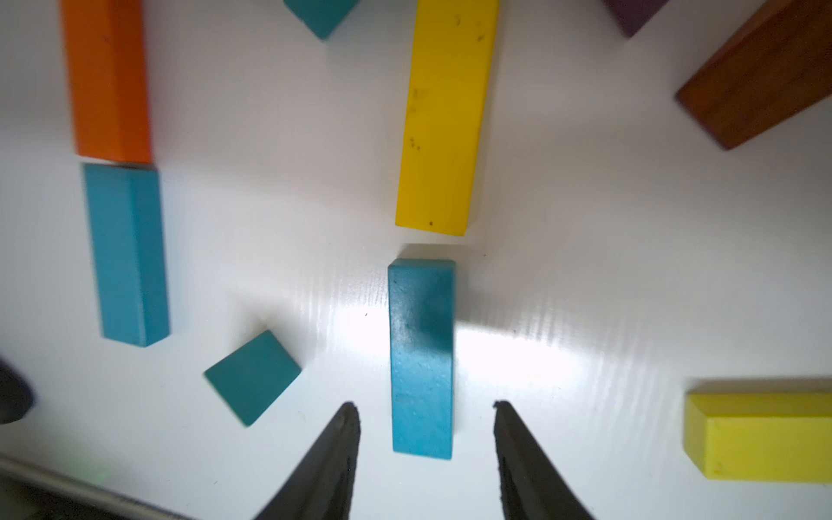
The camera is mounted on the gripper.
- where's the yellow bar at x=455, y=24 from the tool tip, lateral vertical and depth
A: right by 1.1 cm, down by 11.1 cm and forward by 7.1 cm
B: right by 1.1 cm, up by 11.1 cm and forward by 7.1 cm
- B
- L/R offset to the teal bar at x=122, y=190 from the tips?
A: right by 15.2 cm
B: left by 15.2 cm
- B
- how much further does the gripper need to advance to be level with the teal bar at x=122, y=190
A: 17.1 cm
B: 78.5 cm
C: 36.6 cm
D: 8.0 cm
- D
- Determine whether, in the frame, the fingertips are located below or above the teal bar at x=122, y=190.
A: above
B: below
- B
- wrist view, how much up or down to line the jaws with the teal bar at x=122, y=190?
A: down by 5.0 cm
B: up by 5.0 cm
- B
